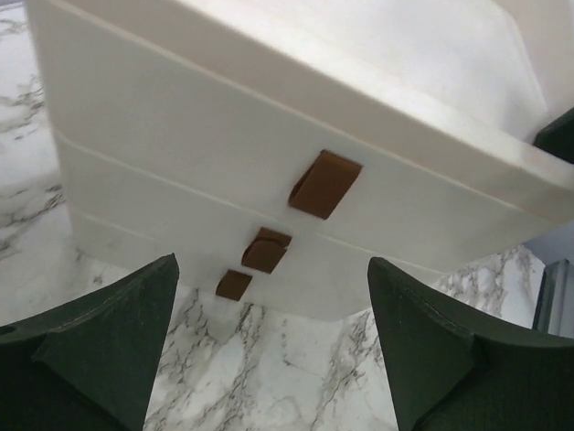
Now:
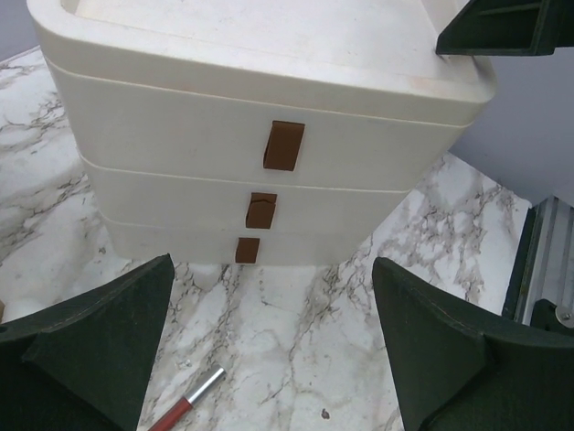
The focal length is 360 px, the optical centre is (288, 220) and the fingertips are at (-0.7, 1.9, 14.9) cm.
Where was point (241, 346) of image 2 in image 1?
[258, 417]
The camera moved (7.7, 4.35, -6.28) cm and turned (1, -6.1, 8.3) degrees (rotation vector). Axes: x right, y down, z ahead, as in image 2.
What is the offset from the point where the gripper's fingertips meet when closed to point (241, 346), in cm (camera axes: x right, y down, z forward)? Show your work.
Same point in image 1: (258, 417)
Lens distortion: small
Without the rotation = (258, 417) rotated by (-1, 6.1, -8.3) degrees = (326, 425)
Disparity in x = 326 - 241 = 85 px
Pixels from centre = 326 - 288 = 38 px
Depth = (focal length · move right - pixels from centre · move ahead) / disparity = (360 · 7.7 - 38 · (-6.28)) / 85 = (2772 - (-238.64)) / 85 = 3010.64 / 85 = 35.4 cm
Right of the camera = (x - centre x) · depth / focal length = (241 - 288) · 35.4 / 360 = -4.6 cm
Down from the camera = (y - centre y) · depth / focal length = (346 - 220) · 35.4 / 360 = 12.4 cm
From the fingertips = (right, down, depth) - fingertips = (-4.6, 12.4, 35.4) - (-0.7, 1.9, 14.9) = (-3.9, 10.5, 20.5) cm
Between the fingers? no
